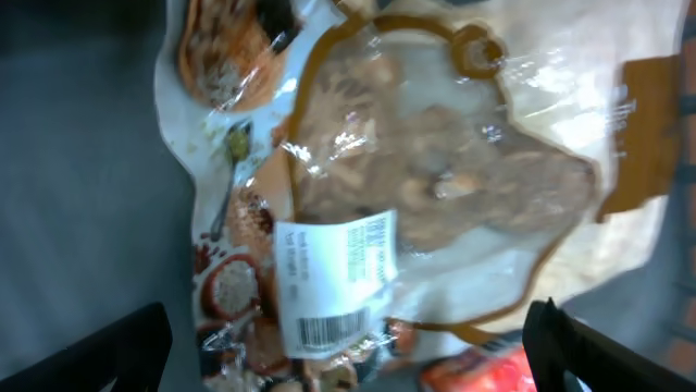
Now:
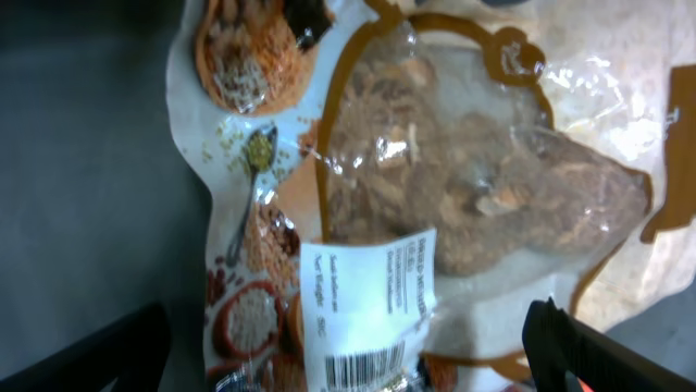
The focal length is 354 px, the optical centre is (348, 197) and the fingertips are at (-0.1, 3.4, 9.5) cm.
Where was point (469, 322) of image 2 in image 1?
[431, 292]
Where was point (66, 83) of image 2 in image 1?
[67, 80]
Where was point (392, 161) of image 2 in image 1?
[352, 151]
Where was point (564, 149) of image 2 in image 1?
[518, 139]
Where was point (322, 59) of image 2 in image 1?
[292, 60]
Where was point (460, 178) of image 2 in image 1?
[419, 165]
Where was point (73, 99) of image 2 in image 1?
[73, 94]
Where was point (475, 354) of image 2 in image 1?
[437, 320]
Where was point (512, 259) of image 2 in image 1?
[470, 236]
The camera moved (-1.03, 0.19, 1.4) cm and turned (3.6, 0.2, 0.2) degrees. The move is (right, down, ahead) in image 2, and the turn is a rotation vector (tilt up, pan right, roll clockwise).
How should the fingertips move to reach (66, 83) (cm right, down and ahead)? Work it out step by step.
Same point in image 1: (67, 80)
Lens distortion: small
Without the rotation = (67, 80) rotated by (-3.6, -0.2, -0.2) degrees = (70, 105)
Parallax in y = 105 - 83 = 22 px
Pixels from centre = 105 - 197 = -92 px
Depth = (focal length × move down - pixels from centre × move ahead) / parallax = (354 × 0.19 - (-92) × 1.4) / 22 = (67.26 - (-128.8)) / 22 = 196.06 / 22 = 8.9 cm
Right of the camera = (x - centre x) × depth / focal length = (66 - 348) × 8.9 / 354 = -7.1 cm
Down from the camera = (y - centre y) × depth / focal length = (83 - 197) × 8.9 / 354 = -2.9 cm
Offset = (right, down, depth) - fingertips = (-7.1, -2.9, 8.9) - (-0.1, 3.4, 9.5) = (-7.0, -6.3, -0.6) cm
Would closing now pinch that exact spot? no
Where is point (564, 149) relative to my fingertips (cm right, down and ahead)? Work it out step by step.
Same point in image 1: (518, 139)
Lens distortion: small
Without the rotation = (518, 139) rotated by (-3.6, -0.2, -0.2) degrees = (515, 161)
Parallax in x = 515 - 564 = -49 px
Pixels from centre = 515 - 348 = 167 px
Depth = (focal length × move right - pixels from centre × move ahead) / parallax = (354 × (-1.03) - 167 × 1.4) / (-49) = (-364.62 - 233.8) / (-49) = -598.42 / (-49) = 12.2 cm
Right of the camera = (x - centre x) × depth / focal length = (564 - 348) × 12.2 / 354 = 7.4 cm
Down from the camera = (y - centre y) × depth / focal length = (149 - 197) × 12.2 / 354 = -1.7 cm
Offset = (right, down, depth) - fingertips = (7.4, -1.7, 12.2) - (-0.1, 3.4, 9.5) = (7.5, -5.1, 2.7) cm
Would closing now pinch that exact spot? no
